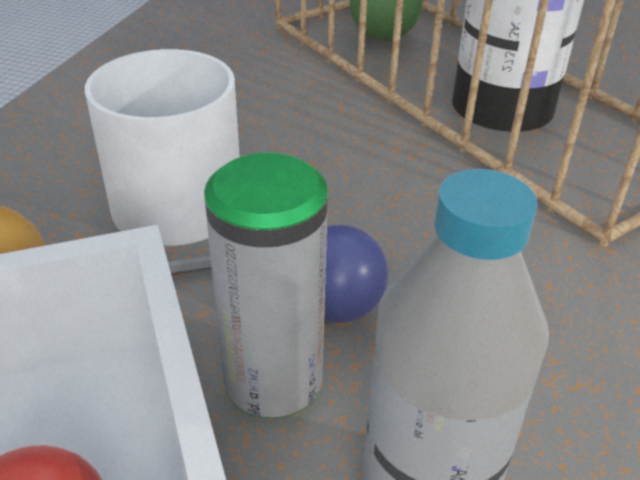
Question: Would you say the ball near (352,274) lies more than 7 in from where the camera is?
Answer: Yes

Question: Would you say the can near (269,279) lies more than 6 in from where the camera is?
Answer: Yes

Question: Would you say the spot at (437,378) lies more than 7 in from where the camera is?
Answer: Yes

Question: Would you say the mug near (162,149) lies more than 20 in from where the camera is?
Answer: No

Question: Would you say the spot at (331,332) lies more than 30 in from where the camera is?
Answer: No

Question: Would you say the bottle near (458,340) lies more than 20 in from where the camera is?
Answer: No

